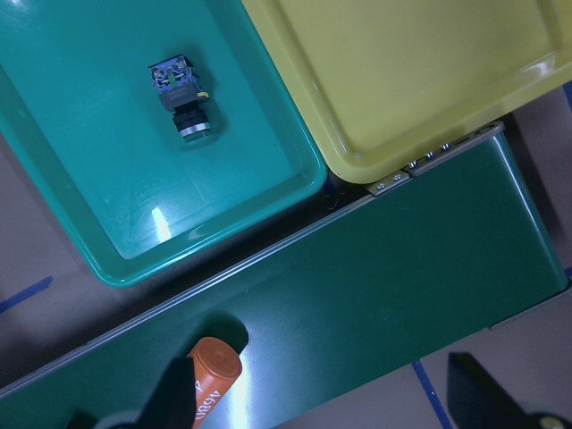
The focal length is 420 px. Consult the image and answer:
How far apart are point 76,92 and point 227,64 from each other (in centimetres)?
14.4

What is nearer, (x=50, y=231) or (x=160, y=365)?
(x=160, y=365)

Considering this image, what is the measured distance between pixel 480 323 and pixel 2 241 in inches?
18.57

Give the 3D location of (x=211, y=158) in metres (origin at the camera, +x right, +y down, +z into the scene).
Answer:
(-0.074, -0.054, 0.400)

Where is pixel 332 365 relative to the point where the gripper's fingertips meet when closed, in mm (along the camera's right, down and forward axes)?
(29, 79, 214)

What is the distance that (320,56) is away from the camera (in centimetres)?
37.5

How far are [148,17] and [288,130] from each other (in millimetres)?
159

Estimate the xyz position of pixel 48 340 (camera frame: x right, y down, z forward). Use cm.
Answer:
(-26.2, 13.8, 45.4)

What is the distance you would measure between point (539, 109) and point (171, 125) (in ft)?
1.128

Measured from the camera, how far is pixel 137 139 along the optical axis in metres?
0.397

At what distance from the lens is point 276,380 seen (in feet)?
1.244

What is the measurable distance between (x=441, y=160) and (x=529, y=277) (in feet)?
0.419

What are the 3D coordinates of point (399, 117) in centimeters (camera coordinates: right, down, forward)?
(10.4, -9.0, 38.7)

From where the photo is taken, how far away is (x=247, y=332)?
36.9cm

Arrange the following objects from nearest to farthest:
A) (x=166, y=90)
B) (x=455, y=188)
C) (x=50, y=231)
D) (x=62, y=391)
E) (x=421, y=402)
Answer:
(x=455, y=188), (x=166, y=90), (x=62, y=391), (x=50, y=231), (x=421, y=402)

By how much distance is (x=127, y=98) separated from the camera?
38.8cm

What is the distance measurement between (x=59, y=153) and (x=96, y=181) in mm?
44

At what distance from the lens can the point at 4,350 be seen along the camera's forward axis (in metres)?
0.458

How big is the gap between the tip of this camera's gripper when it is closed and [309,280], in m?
0.197

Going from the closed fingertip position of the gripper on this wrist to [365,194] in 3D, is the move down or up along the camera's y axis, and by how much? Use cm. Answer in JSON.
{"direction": "up", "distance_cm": 7.6}

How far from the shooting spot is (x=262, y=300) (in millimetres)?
362

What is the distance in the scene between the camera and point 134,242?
1.386ft

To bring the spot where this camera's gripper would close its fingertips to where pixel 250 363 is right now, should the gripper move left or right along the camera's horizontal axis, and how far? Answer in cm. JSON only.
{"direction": "left", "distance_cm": 4.5}

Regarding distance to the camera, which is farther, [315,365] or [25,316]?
[25,316]

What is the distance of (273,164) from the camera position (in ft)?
1.312

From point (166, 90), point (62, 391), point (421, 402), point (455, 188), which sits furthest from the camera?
point (421, 402)

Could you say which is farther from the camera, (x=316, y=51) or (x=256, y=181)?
(x=256, y=181)
